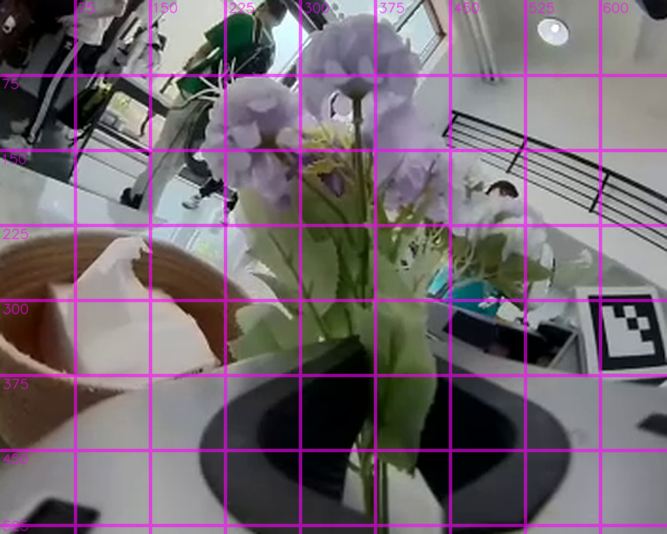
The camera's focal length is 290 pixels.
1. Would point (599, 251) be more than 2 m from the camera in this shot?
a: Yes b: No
a
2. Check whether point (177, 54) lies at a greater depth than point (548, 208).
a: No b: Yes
a
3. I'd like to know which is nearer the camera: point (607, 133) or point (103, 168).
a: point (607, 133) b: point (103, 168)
b
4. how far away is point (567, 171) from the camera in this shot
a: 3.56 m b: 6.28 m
a
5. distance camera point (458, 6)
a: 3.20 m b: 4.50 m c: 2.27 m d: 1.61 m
a
